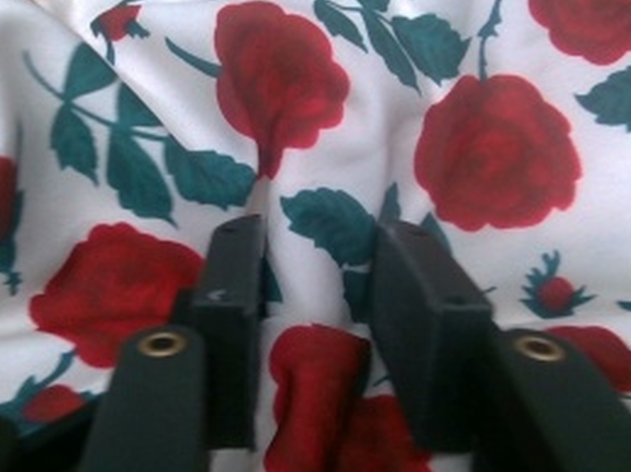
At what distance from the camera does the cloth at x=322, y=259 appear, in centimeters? 9.0 centimeters
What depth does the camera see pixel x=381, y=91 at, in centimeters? 9.4 centimeters
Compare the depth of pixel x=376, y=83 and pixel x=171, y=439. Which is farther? pixel x=376, y=83
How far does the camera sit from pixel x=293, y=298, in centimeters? 8.9 centimeters
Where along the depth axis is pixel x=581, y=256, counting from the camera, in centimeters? 9.1 centimeters
